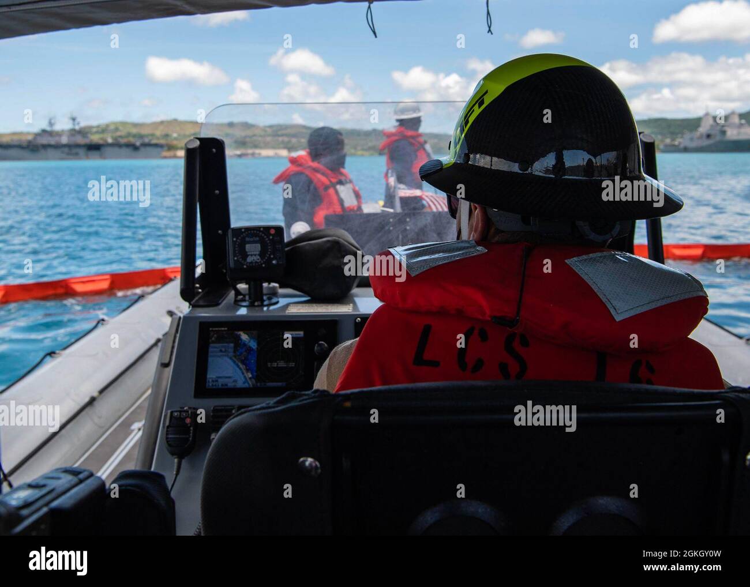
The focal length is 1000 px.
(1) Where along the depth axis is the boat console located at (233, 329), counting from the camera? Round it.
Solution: 6 ft
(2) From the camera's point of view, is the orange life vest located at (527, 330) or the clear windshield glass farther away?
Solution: The clear windshield glass
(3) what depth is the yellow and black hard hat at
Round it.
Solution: 4 ft
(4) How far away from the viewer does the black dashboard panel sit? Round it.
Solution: 6 ft
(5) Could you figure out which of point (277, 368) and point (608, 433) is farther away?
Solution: Point (277, 368)
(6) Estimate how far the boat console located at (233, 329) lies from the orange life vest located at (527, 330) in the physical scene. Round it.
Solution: 3 ft
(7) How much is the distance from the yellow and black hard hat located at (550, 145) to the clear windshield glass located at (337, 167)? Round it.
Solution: 3 ft
